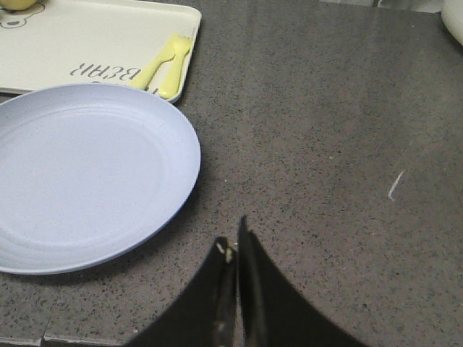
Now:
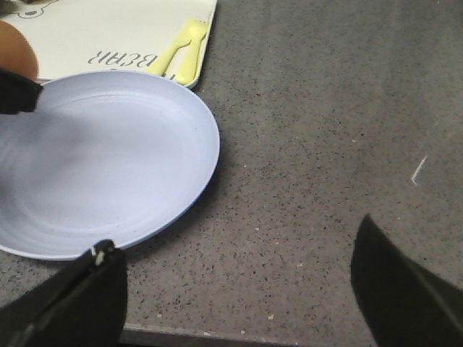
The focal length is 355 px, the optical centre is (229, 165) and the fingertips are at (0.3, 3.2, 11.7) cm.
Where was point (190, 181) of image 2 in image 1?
[169, 195]
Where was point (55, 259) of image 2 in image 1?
[30, 274]
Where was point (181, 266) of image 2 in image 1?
[159, 280]
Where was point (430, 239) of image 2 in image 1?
[403, 255]
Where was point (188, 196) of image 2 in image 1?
[167, 211]
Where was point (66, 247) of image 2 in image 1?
[42, 261]
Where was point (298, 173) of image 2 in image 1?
[277, 189]
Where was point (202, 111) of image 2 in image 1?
[184, 126]
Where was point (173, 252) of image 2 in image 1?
[151, 267]
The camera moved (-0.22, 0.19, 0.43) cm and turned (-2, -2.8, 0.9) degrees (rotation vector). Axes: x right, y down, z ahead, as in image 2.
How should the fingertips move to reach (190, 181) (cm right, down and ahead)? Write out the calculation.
Match in image 1: (169, 195)
Lens distortion: small
Corrected for the turn = (169, 195) rotated by (2, 2.8, -0.9) degrees = (187, 183)
Disparity in x = 187 − 190 = -3 px, too small to triangulate
Depth by eye ≈ 32.5 cm
Right of the camera = (x − centre x) × depth ÷ focal length = (190 − 229) × 32.5 ÷ 355 = -3.6 cm
Down from the camera = (y − centre y) × depth ÷ focal length = (181 − 165) × 32.5 ÷ 355 = 1.5 cm
From the fingertips = (right, down, depth) − fingertips = (-3.6, 1.5, 32.5) − (0.3, 3.2, 11.7) = (-3.9, -1.7, 20.8) cm
Is that point where the fingertips would close? no
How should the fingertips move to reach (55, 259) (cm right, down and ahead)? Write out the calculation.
Match in image 1: (30, 274)
Lens distortion: small
Corrected for the turn = (30, 274) rotated by (2, 2.8, -0.9) degrees = (56, 261)
Disparity in y = 261 − 259 = 2 px, too small to triangulate
Depth by eye ≈ 25.4 cm
Right of the camera ≈ -12.3 cm
Down from the camera ≈ 6.7 cm
From the fingertips = (right, down, depth) − fingertips = (-12.3, 6.7, 25.4) − (0.3, 3.2, 11.7) = (-12.6, 3.5, 13.7) cm
Is that point where the fingertips would close? no
